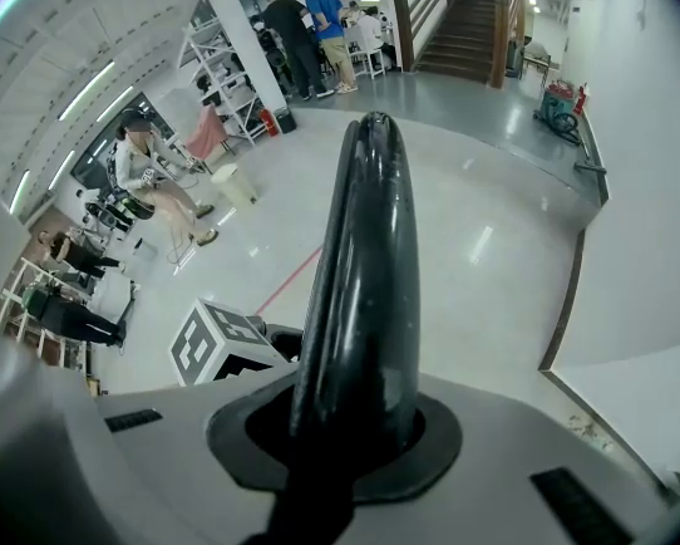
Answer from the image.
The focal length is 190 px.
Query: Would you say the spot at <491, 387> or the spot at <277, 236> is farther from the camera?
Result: the spot at <277, 236>
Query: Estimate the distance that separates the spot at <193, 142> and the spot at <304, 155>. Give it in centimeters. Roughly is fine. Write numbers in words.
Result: one hundred eighty-five centimetres
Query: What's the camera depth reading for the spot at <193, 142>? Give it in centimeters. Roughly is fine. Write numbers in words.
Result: two hundred three centimetres
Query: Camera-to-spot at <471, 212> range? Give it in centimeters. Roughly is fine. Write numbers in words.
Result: one hundred nine centimetres
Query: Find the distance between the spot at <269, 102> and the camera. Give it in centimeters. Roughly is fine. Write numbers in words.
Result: two hundred four centimetres
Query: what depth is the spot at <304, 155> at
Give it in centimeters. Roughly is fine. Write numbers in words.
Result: one hundred eighty-eight centimetres
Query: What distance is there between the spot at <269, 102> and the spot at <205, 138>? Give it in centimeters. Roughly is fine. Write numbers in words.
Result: one hundred eight centimetres
